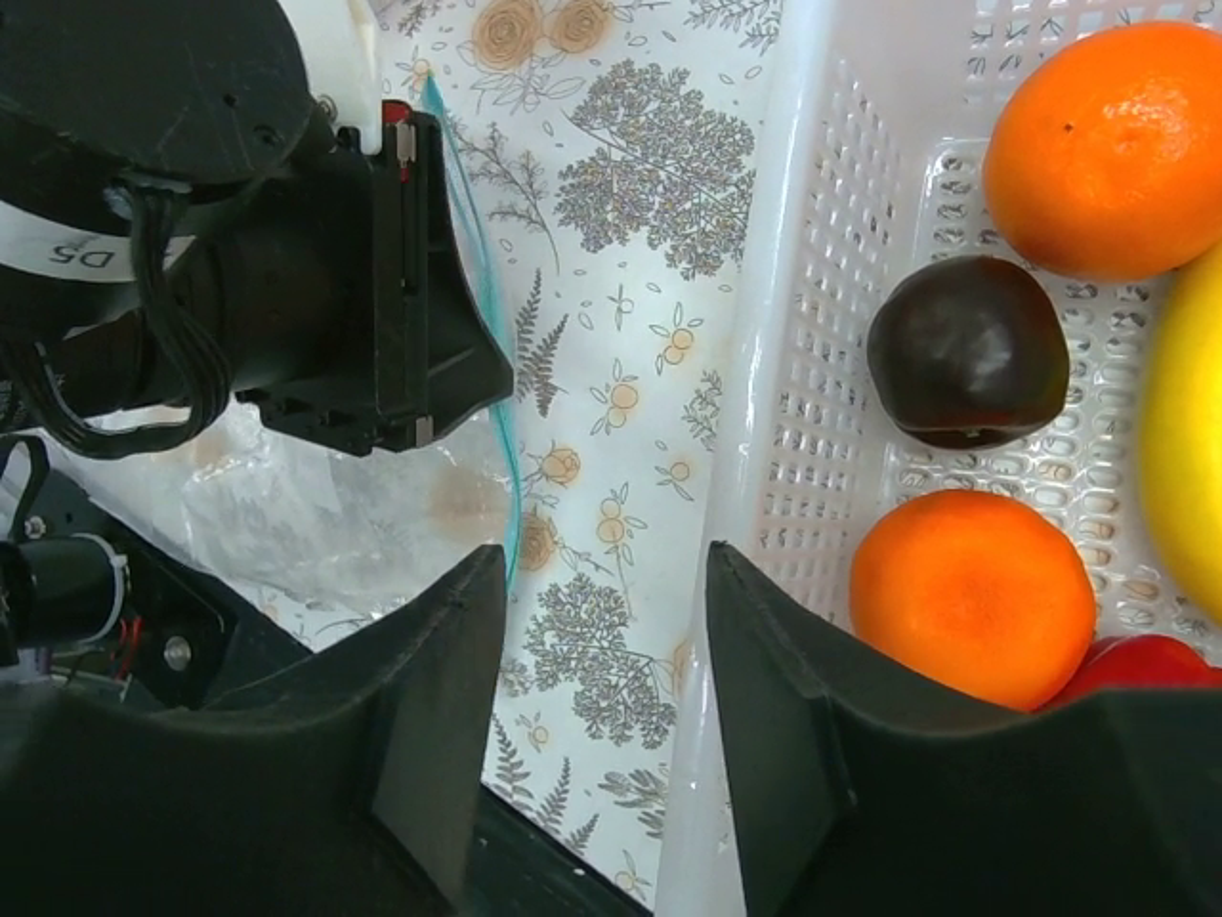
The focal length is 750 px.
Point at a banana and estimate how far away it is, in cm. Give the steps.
Location: (1180, 400)
Edge pixels: (1179, 277), (1179, 587)
Span in pixels = 587 - 277 = 310 px
Real span: about 10.0 cm
Depth = focal length * real span / span in pixels = 750 * 10.0 / 310 = 24.2 cm
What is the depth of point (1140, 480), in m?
0.25
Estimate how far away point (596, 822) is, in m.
0.34
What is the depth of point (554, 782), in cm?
34.6
